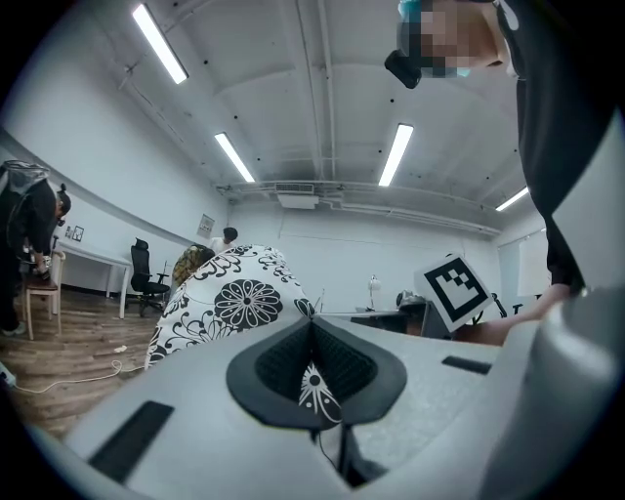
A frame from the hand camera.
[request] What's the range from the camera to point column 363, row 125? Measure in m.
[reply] 2.07
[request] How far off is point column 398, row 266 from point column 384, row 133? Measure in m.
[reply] 2.85
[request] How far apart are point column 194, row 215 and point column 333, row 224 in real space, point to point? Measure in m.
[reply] 3.41
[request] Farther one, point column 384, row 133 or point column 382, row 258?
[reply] point column 382, row 258
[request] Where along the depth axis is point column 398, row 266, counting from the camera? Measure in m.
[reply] 3.19
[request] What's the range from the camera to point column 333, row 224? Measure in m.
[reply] 3.67
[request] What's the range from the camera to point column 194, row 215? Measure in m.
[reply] 2.92
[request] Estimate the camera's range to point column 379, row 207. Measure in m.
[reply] 2.99
